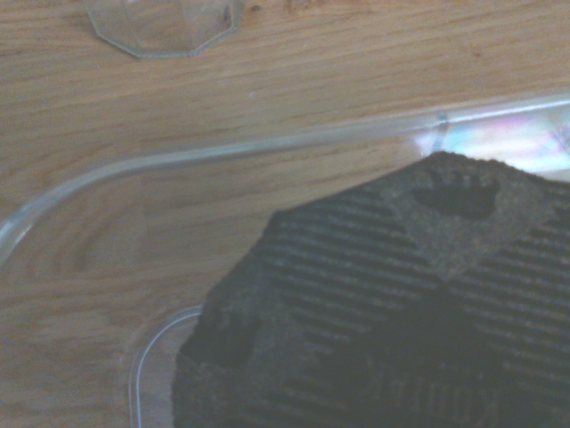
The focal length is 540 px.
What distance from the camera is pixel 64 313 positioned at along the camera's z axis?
0.573 feet

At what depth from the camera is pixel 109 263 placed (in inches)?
7.17

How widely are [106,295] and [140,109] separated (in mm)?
75

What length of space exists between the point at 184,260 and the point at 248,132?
0.186ft

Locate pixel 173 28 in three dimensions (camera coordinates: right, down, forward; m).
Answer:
(-0.044, -0.071, 0.213)

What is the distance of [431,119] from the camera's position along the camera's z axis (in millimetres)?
214

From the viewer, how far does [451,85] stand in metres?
0.222

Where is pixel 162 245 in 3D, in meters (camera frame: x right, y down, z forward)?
(-0.042, 0.013, 0.186)

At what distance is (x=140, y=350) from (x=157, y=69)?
11.3 centimetres

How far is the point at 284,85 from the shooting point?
8.65 inches

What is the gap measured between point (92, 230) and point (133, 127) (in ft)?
0.148

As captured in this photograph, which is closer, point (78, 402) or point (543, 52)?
point (78, 402)

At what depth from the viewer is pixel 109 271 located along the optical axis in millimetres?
181

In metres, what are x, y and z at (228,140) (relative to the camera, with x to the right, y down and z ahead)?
(-0.022, -0.026, 0.206)

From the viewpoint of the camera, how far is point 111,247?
7.24 inches

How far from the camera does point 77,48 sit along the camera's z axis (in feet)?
0.735

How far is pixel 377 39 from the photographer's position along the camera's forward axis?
232 mm

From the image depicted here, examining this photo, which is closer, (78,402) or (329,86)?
(78,402)

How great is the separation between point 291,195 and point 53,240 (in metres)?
0.082

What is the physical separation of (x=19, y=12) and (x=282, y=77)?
11.6 centimetres
